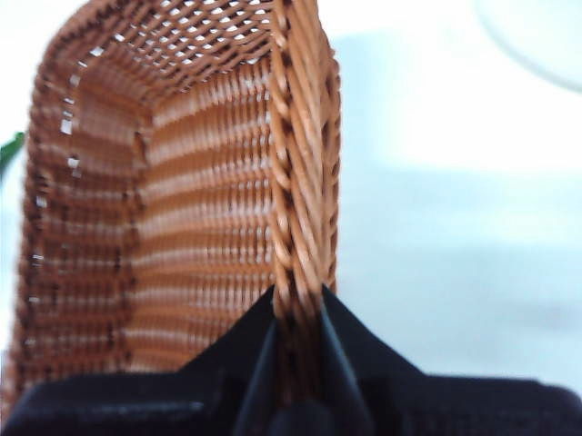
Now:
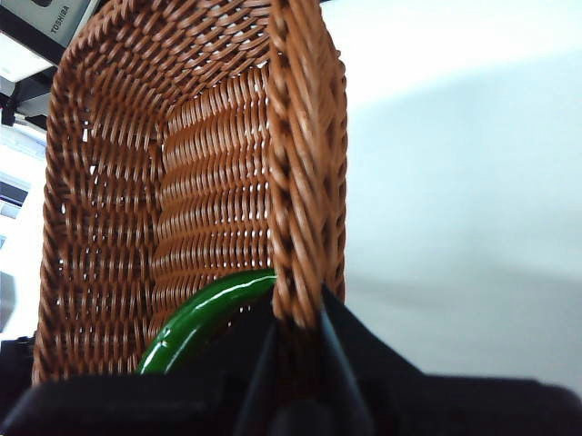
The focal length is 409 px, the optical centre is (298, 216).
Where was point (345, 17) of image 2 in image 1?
out of view
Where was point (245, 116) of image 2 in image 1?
moved
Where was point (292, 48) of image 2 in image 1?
moved
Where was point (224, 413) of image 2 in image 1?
on the gripper
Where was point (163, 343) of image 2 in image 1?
moved
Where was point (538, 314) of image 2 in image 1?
hidden
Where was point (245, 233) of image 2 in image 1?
moved
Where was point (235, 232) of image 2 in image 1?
moved
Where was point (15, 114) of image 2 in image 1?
out of view
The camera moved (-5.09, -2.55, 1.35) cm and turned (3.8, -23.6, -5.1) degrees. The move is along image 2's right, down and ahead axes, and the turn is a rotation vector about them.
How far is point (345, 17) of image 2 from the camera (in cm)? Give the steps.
In image 1: out of view, so can't triangulate
Depth ≈ 46.0 cm
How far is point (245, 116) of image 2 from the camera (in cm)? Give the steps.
In image 1: it moved, so can't triangulate
Depth ≈ 22.7 cm
